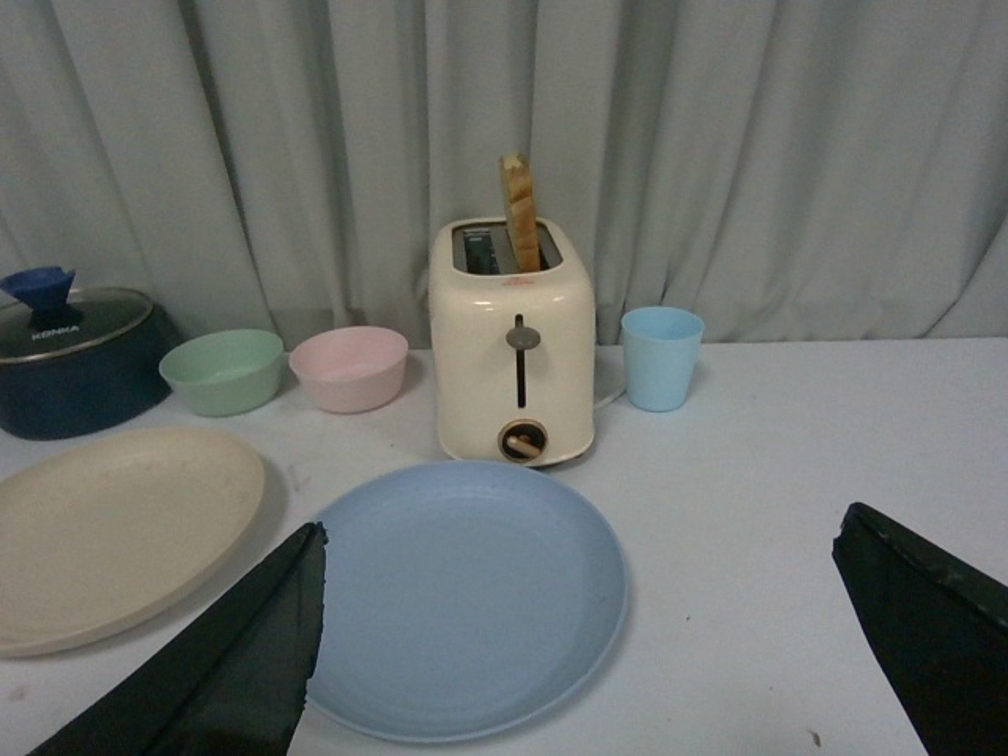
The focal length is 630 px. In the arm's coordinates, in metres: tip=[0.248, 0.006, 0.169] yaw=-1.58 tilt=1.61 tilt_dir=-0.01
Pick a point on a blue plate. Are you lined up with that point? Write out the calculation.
Blue plate: pixel (459, 591)
Spot straight below the gripper: below the image
Gap right in the image ≈ -0.046 m
Gap up in the image ≈ 0.226 m
Image right, in the arm's axes = (cos(yaw), sin(yaw)) = (cos(-1.58), sin(-1.58)) = (-0.009, -1.000)
Image up, in the arm's axes = (-sin(yaw), cos(yaw)) = (1.000, -0.009)
Move = gap right × image right + gap up × image up = -0.046 × (-0.009, -1.000) + 0.226 × (1.000, -0.009) = (0.226, 0.044) m
New position = tip + move = (0.248, 0.006) + (0.226, 0.044) = (0.474, 0.050) m
Length of the move = √(0.226² + 0.044²) = 0.230 m
Lined up (within 0.02 m)? 0.230 ≥ 0.02, so no
